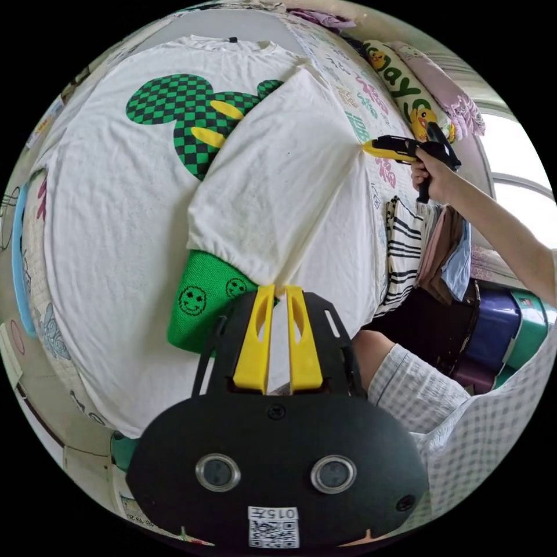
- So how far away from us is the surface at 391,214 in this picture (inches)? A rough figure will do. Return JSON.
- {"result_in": 16}
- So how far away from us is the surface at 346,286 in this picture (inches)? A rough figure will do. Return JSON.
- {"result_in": 13}
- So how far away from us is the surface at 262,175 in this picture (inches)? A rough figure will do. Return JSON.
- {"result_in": 7}
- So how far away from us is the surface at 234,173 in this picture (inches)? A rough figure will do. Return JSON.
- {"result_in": 6}
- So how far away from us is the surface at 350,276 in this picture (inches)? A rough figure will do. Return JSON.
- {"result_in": 13}
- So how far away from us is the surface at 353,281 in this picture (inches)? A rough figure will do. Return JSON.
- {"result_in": 14}
